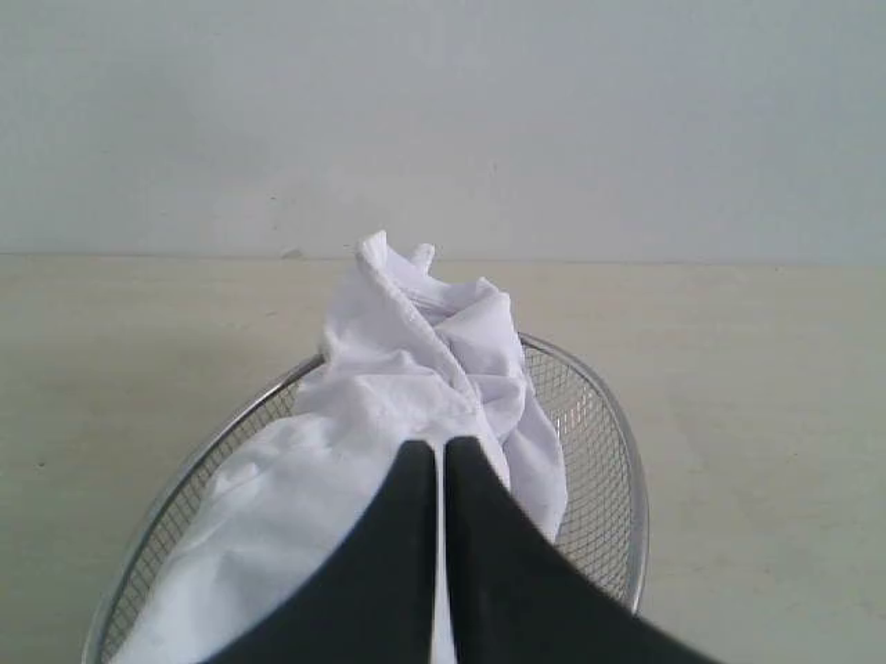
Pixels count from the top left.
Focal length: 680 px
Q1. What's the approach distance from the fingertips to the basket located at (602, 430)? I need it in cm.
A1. about 28.8 centimeters

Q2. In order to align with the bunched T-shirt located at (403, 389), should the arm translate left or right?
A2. left

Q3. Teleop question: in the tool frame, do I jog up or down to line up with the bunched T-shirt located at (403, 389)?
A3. down

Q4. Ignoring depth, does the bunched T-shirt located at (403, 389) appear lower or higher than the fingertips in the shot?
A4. higher

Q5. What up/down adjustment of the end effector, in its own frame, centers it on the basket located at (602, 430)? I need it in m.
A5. down by 0.162 meters

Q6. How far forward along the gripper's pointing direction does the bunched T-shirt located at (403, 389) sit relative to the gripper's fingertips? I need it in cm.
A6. about 22.5 centimeters

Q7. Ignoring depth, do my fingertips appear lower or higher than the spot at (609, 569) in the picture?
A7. higher

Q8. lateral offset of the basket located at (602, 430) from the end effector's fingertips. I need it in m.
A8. right by 0.110 meters

